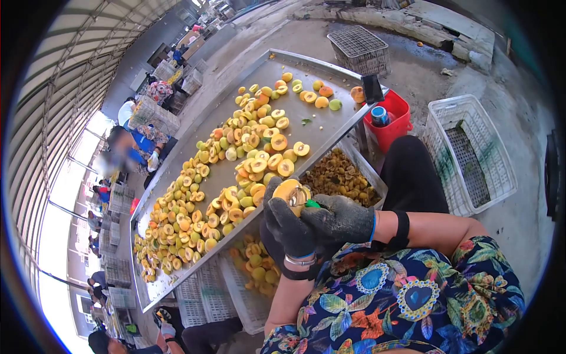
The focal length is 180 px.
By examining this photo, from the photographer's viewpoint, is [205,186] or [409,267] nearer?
[409,267]

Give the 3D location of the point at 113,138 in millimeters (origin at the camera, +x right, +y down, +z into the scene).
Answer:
(-2010, -439, 1380)

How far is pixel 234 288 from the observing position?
2.489 feet

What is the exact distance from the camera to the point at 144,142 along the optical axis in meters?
1.334

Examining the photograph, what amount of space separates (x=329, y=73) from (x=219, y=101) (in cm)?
87.7

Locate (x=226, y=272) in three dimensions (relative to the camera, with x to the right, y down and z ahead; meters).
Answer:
(-0.303, 0.515, 0.836)

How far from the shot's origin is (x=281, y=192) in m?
0.309

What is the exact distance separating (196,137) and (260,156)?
29.81 inches

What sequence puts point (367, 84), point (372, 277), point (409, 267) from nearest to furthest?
point (409, 267)
point (372, 277)
point (367, 84)

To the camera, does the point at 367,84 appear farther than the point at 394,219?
Yes

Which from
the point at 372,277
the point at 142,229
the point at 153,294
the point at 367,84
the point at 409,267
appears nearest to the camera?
the point at 409,267

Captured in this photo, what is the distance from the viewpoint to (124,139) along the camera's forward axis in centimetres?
142.0

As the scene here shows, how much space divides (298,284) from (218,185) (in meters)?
0.750

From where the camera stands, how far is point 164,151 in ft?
4.585

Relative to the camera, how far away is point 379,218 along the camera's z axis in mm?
271

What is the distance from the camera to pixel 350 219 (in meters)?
0.271

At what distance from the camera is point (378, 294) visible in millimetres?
194

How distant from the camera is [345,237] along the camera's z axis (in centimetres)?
27.4

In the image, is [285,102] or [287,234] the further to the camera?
[285,102]

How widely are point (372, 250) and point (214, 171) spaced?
91.3 centimetres

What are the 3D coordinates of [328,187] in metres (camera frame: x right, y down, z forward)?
(0.243, 0.068, 0.978)

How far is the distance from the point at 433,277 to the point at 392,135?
84.5 cm

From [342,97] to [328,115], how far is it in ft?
0.462
